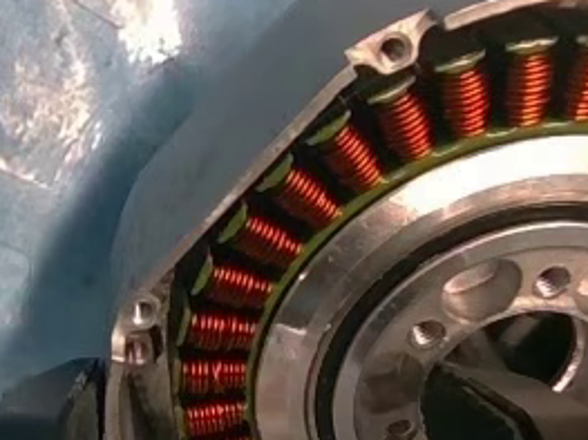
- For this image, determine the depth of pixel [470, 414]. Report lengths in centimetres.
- 8.9cm.
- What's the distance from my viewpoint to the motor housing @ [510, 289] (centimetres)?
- 9.9cm.
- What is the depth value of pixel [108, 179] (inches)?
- 4.7in.
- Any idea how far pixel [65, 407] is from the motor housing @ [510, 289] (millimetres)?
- 49mm.
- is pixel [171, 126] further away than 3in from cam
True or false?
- True.
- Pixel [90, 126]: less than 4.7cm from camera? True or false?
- False.
